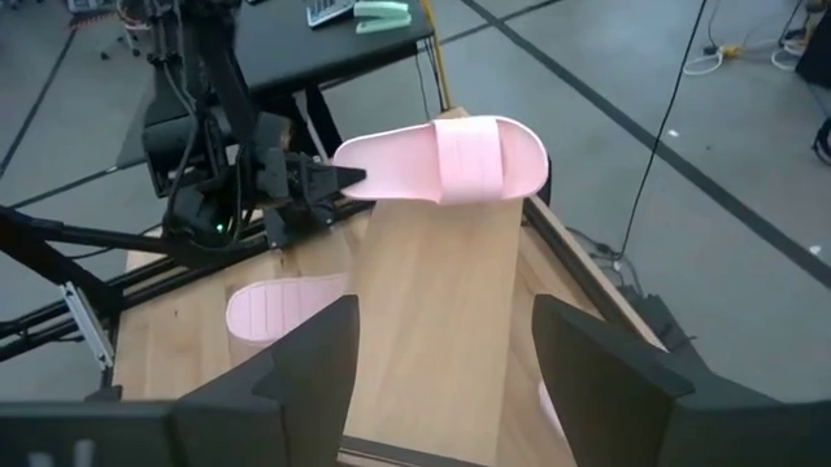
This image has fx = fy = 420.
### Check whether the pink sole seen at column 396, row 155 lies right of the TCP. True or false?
false

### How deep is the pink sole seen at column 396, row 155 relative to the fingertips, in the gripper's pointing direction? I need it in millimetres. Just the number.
414

